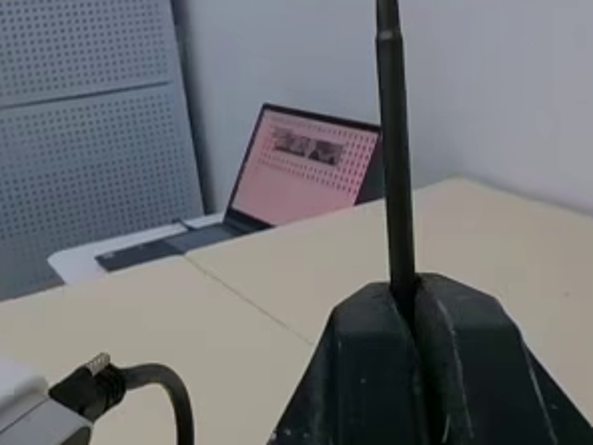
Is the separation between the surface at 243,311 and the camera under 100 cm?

yes

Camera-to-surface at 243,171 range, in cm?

133.4 cm

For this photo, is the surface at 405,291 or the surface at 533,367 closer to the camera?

the surface at 533,367

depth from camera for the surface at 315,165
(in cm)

119.0 cm

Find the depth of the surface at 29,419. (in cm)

15.0 cm

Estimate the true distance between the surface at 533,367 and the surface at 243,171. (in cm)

127.1 cm

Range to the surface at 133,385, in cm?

20.3 cm

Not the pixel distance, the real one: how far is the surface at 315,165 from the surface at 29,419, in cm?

105.0 cm

